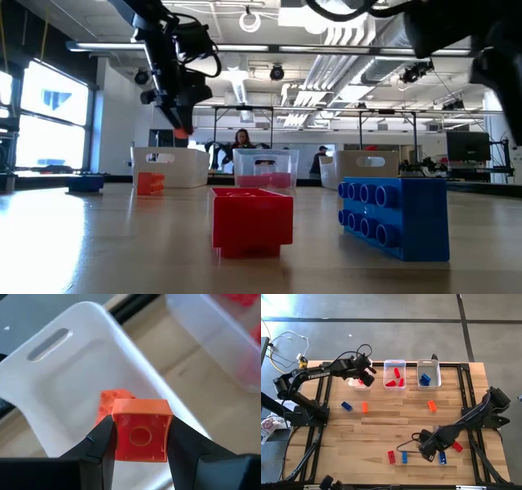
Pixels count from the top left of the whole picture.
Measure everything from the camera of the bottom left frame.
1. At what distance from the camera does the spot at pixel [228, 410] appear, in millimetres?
216 mm, roughly.
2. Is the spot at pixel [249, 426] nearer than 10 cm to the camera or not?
nope
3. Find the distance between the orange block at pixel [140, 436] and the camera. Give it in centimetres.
It's roughly 9.1 cm from the lens.
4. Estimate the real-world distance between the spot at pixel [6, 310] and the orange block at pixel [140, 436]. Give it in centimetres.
Around 154.6 cm, point to point.
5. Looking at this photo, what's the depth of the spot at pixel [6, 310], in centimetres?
It's 120.9 cm away.
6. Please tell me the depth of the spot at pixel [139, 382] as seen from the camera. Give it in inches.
Its depth is about 9.2 in.
